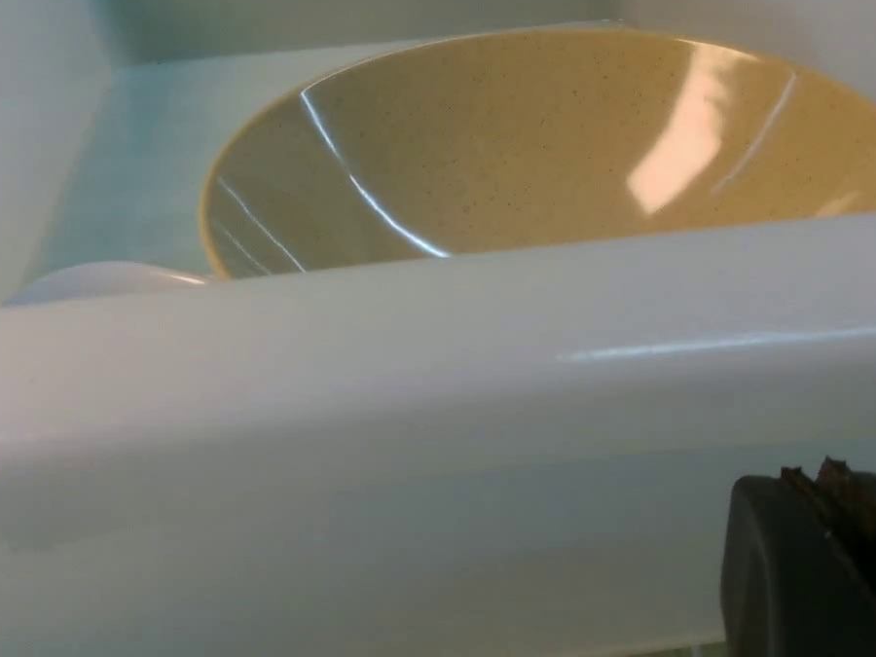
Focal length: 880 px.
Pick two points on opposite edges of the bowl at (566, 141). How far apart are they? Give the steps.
True size ≈ 22.3 cm
Edge pixels: (209, 172), (870, 102)
Size in pixels = √((870 - 209)² + (172 - 102)²) = 665 px
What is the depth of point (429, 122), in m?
0.37
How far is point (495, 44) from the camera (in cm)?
36.9
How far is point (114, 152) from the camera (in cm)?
48.8
